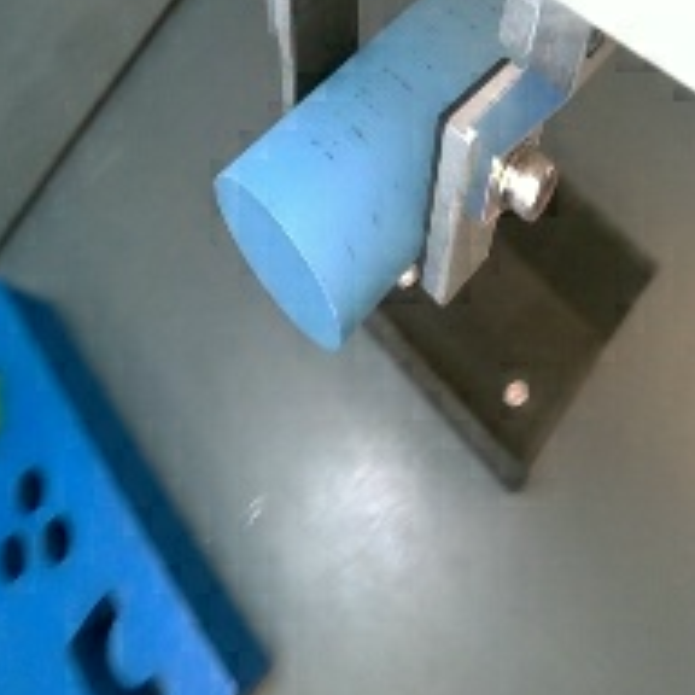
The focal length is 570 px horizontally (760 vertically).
depth from camera for the surface at (421,588)
I need it in m.
Roughly 0.30 m.
I want to know how far the surface at (222,276) is from the smooth light-blue oval peg near (356,168). I need it in m.
Roughly 0.23 m.
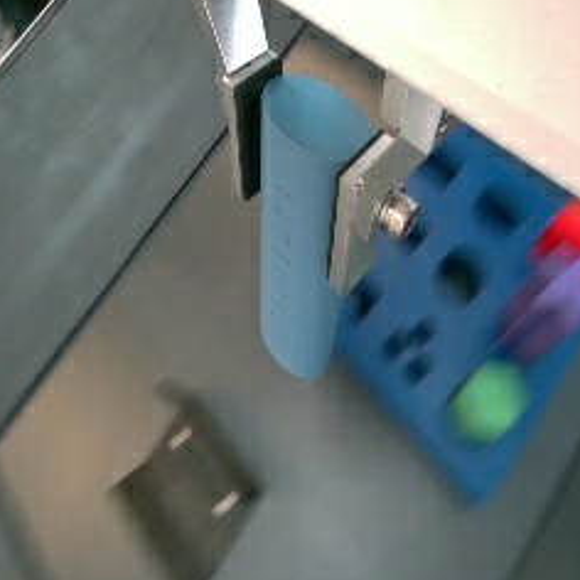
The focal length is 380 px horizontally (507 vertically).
depth from camera for the fixture near (192,487)
I need it in m.
Roughly 0.41 m.
I want to know how far the fixture near (192,487) is from the board near (480,301). I need it in m.
Roughly 0.33 m.
